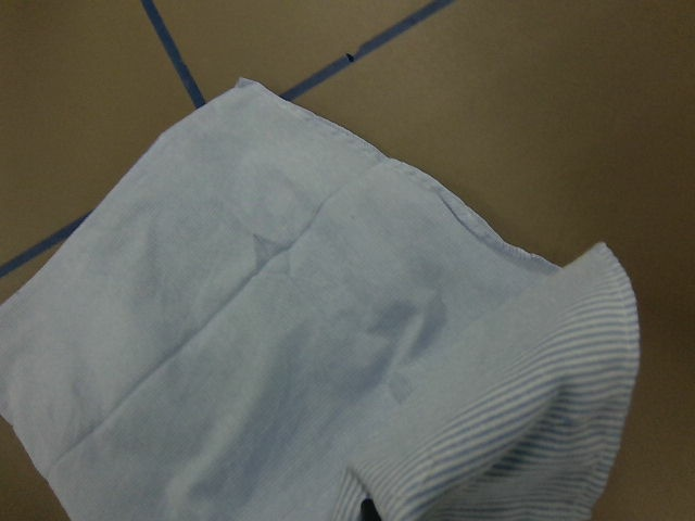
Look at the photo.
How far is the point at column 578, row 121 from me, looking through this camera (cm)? The camera is 35.9 centimetres from the point at column 578, row 121.
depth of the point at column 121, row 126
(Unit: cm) I'd say 43.9 centimetres.
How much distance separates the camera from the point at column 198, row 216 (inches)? Somewhere near 15.8 inches.
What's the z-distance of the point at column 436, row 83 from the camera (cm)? It's about 38.7 centimetres away.
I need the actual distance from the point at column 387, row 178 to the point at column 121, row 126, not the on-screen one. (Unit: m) Roughly 0.243 metres in a straight line.
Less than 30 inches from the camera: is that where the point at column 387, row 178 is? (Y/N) Y
